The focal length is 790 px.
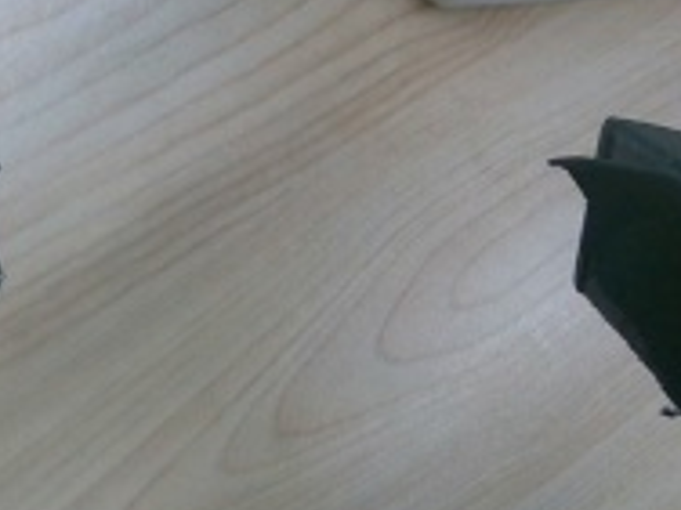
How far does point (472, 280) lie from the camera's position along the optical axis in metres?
0.195

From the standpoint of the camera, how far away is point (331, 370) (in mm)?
187

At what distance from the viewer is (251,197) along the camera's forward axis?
185 millimetres

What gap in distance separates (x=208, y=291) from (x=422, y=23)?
0.277 feet

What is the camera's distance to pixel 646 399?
0.664ft

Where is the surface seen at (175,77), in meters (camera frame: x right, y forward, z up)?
(-0.040, 0.183, 0.043)

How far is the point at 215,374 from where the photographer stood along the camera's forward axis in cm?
18.2

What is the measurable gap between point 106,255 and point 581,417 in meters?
0.119

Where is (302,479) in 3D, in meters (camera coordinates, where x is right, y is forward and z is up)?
(-0.009, 0.185, -0.051)

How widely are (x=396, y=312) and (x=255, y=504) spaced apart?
0.179 ft

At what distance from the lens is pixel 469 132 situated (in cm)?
19.7

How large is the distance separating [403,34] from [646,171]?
0.368 feet

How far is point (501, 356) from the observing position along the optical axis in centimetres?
19.6

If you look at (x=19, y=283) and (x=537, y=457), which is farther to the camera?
(x=537, y=457)

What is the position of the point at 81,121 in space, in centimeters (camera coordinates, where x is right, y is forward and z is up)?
(-6.1, 17.8, 3.2)

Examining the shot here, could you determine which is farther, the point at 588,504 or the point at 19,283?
the point at 588,504

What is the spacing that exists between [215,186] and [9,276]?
52 mm

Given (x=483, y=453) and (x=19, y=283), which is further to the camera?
(x=483, y=453)

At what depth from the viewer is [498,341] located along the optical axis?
0.642 ft

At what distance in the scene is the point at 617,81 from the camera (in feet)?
0.673
